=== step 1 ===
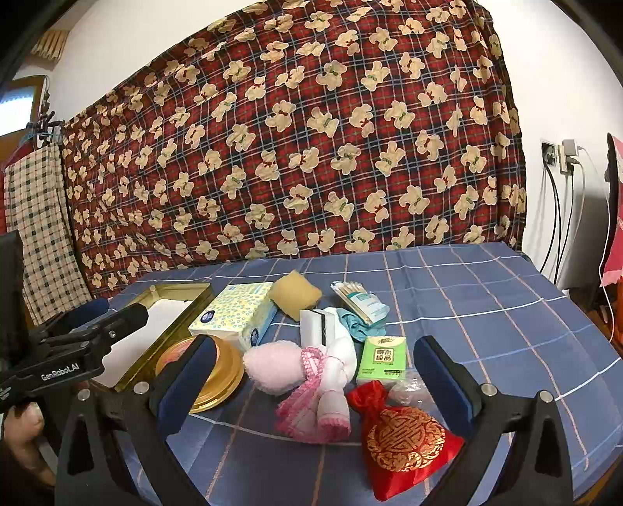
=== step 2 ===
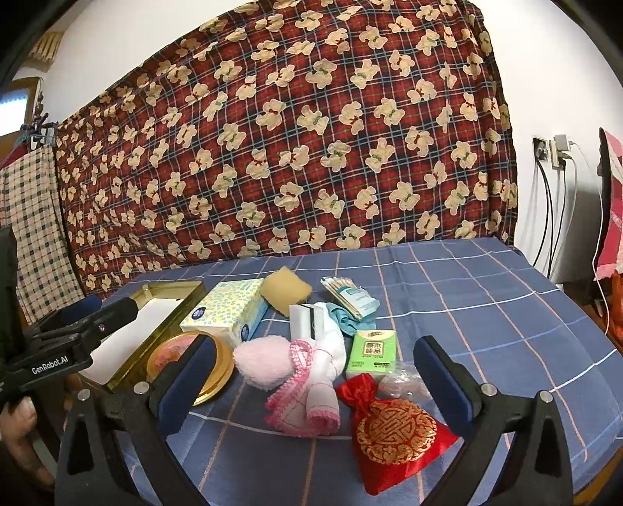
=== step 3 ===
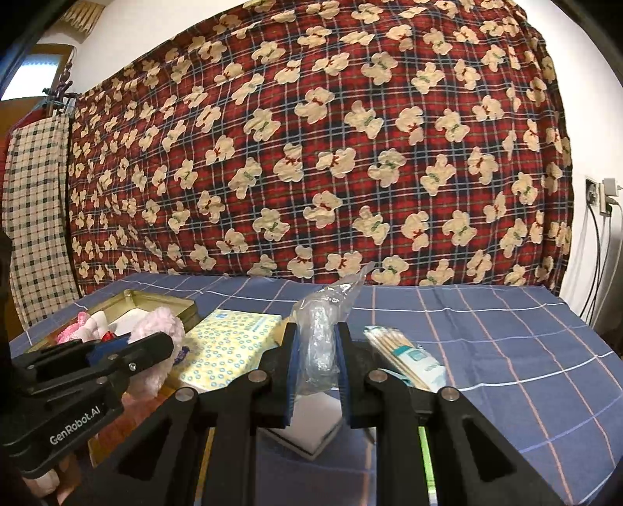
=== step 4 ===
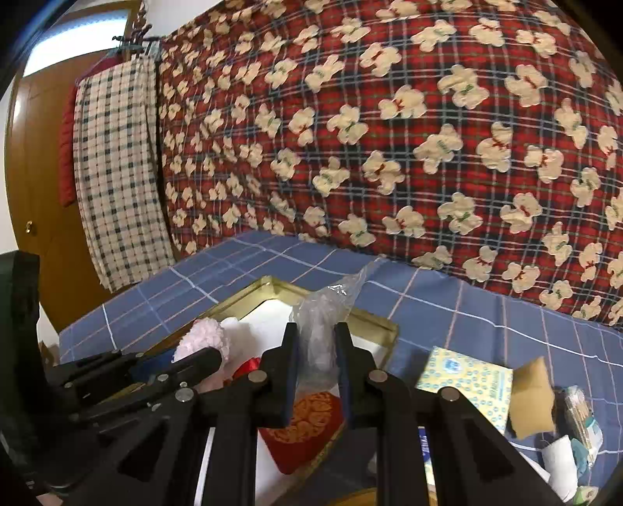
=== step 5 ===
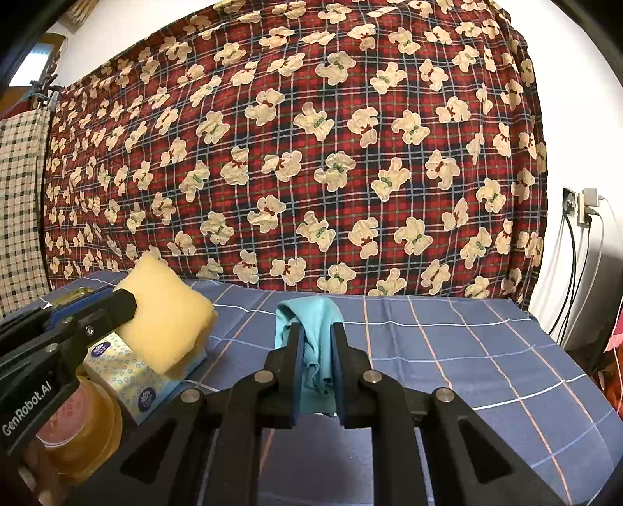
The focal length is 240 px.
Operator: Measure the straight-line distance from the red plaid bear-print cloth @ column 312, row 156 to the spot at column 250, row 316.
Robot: 29.1 cm
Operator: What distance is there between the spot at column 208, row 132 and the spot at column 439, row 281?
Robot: 54.6 cm
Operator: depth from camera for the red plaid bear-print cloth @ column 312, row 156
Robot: 39.0 cm
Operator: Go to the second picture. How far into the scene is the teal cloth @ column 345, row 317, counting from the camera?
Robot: 29.3 cm
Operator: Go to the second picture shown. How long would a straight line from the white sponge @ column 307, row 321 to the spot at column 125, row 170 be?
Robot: 74.3 cm
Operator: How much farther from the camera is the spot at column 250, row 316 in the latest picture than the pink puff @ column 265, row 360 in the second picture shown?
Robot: 12.5 cm
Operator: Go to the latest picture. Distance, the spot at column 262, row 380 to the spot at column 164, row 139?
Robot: 53.6 cm
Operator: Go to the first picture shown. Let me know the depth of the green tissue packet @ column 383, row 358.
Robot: 23.3 cm
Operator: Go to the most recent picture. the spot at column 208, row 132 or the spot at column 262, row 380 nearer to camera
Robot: the spot at column 262, row 380
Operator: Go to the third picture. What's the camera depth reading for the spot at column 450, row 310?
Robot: 34.9 cm
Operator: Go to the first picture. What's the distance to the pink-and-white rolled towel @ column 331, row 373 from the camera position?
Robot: 19.8 cm
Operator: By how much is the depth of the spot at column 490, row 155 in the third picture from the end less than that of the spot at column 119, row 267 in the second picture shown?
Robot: 39.4 cm
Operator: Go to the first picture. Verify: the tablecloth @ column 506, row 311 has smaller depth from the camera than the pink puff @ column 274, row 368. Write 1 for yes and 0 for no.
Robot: 0
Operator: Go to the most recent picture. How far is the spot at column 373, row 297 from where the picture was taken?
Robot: 44.8 cm
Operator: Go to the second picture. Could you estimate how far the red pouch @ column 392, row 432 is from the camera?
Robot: 13.9 cm
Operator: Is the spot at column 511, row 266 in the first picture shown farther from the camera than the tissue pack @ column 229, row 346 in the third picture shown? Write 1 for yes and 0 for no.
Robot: 1
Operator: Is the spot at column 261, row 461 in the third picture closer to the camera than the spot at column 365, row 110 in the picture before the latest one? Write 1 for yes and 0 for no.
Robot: 1
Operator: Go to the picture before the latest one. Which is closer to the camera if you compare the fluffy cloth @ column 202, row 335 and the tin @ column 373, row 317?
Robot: the fluffy cloth
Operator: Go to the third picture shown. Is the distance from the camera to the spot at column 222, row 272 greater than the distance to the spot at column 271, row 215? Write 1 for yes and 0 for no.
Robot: 1
